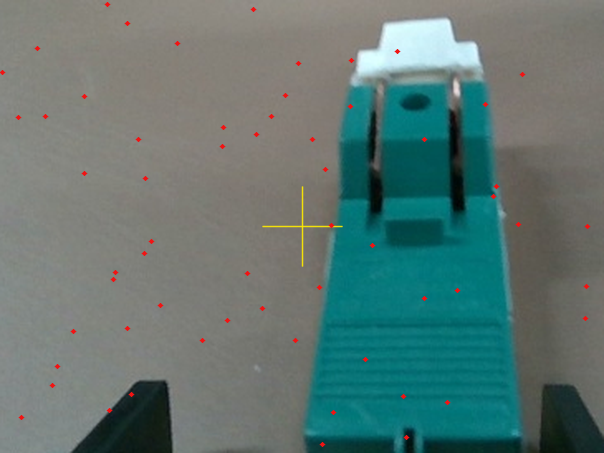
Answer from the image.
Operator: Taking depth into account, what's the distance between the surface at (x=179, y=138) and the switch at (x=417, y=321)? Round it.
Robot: 16cm
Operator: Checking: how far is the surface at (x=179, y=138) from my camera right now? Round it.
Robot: 27cm
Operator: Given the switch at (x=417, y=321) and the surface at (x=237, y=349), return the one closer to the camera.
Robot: the switch at (x=417, y=321)
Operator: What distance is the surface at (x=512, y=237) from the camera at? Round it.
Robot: 20cm
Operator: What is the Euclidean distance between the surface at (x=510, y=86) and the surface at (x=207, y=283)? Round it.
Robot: 15cm
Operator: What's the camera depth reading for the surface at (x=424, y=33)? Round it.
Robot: 20cm
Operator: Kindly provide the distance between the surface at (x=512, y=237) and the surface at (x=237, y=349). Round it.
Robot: 9cm
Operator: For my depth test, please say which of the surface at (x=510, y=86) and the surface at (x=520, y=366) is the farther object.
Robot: the surface at (x=510, y=86)
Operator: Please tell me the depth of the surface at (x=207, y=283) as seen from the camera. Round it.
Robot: 21cm
